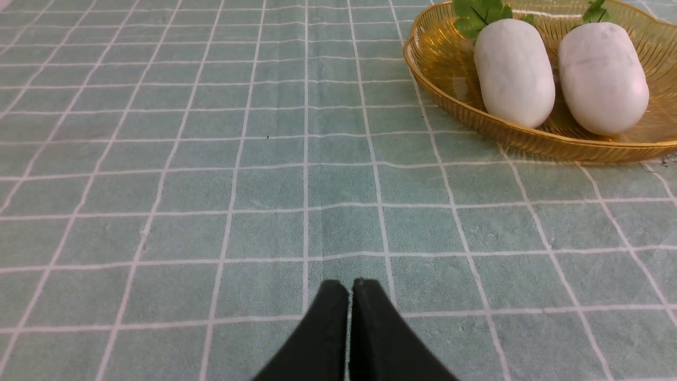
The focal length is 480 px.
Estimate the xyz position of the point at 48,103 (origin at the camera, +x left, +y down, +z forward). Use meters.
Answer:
(0.235, -0.075, 0.386)

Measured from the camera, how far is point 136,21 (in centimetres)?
50.6

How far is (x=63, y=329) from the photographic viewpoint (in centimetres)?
23.8

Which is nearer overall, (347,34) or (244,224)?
(244,224)

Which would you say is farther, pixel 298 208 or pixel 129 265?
pixel 298 208

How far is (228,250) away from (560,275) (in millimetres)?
190

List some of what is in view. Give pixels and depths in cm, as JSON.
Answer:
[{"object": "amber plate", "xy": [433, 69], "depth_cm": 42.8}]

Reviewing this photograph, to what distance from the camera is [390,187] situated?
0.323 m

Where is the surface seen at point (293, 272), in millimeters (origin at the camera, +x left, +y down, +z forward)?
(27, 43, 268)

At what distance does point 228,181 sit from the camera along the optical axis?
323 millimetres

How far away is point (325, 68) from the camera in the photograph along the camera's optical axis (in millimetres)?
441

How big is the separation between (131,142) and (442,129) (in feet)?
0.768

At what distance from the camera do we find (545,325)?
0.812ft

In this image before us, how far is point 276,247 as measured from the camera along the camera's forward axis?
28.1 centimetres

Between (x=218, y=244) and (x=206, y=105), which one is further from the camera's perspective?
(x=206, y=105)

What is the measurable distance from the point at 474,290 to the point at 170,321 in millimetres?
161

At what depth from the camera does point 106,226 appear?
28.9cm

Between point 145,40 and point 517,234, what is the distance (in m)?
0.394
